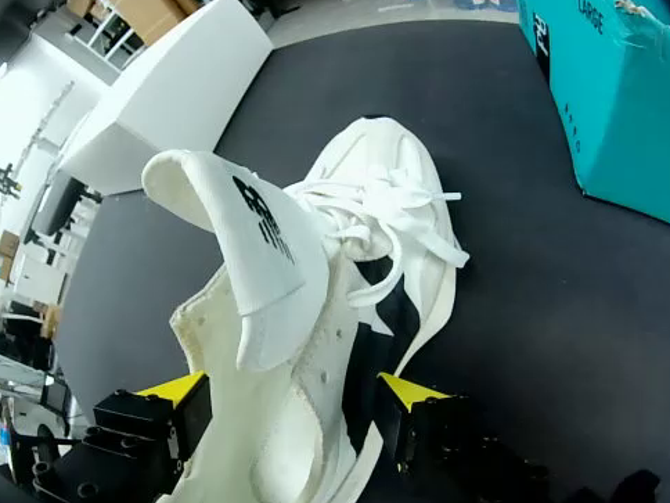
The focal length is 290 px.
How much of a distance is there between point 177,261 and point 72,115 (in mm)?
4293

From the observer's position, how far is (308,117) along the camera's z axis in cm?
30.6

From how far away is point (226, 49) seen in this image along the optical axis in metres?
0.334

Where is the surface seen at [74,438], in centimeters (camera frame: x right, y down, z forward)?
(-152.3, 111.2, 93.9)

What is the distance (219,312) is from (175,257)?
0.233 meters

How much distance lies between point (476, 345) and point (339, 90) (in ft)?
0.962

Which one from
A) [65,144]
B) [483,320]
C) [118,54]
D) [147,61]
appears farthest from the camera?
[118,54]

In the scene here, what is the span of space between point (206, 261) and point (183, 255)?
1.76 inches

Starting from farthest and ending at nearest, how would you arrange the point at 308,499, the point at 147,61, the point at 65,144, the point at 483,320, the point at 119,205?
1. the point at 65,144
2. the point at 119,205
3. the point at 147,61
4. the point at 483,320
5. the point at 308,499

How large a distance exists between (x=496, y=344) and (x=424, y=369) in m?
0.049

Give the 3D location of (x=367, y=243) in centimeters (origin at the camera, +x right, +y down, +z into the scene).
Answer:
(1.5, -0.4, 13.3)

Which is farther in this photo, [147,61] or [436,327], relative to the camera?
[147,61]

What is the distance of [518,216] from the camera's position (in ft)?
0.593

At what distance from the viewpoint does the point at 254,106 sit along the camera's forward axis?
36.3cm

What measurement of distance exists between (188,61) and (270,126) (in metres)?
0.147

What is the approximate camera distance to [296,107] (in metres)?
0.322

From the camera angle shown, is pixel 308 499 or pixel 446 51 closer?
pixel 308 499

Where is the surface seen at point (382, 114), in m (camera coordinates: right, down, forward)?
(0.050, -0.135, 0.266)

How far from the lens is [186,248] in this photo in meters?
0.302

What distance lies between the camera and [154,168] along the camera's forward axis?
2.45 inches

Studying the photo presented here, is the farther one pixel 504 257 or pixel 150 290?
pixel 150 290

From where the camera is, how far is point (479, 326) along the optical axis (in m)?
0.166

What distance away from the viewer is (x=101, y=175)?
0.374 m
